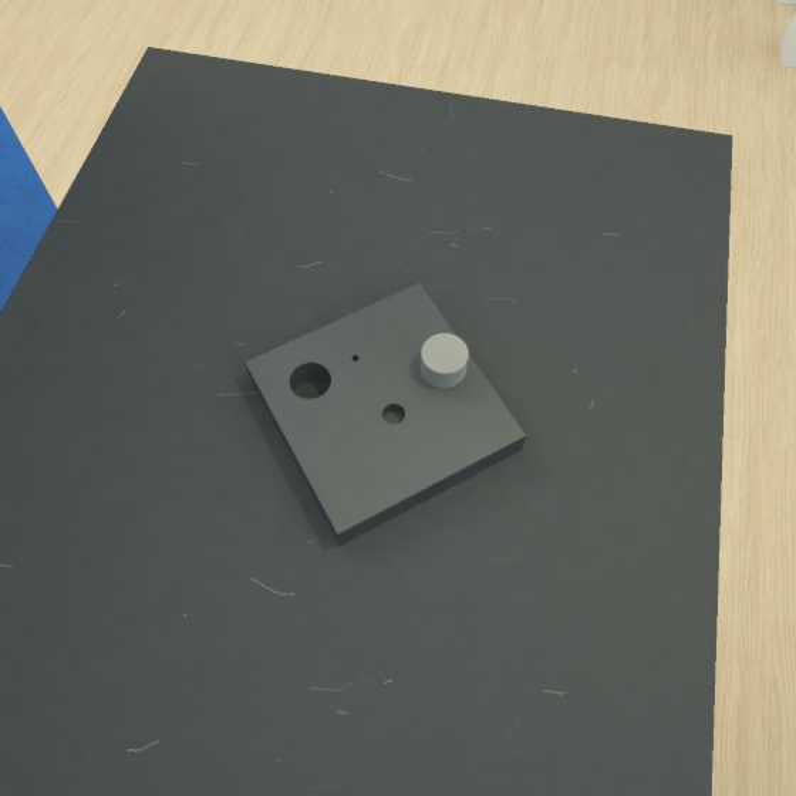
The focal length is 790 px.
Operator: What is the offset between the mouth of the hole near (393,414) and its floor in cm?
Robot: 1.0cm
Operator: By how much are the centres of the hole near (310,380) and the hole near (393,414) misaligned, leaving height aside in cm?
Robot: 6.2cm
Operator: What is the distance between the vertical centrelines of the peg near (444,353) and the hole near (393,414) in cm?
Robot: 4.9cm
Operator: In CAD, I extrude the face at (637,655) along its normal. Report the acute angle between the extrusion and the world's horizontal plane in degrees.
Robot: 90 deg
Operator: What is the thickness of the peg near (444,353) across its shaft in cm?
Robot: 3.1cm
